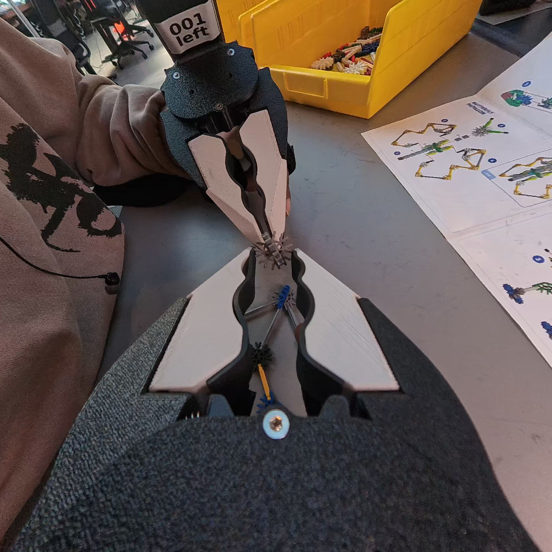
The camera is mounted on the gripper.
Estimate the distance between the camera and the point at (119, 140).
29.3 cm
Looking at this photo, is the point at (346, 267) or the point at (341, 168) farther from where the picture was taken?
the point at (341, 168)
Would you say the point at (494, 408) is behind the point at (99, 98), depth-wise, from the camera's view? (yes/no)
no
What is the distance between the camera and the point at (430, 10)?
26.1 cm
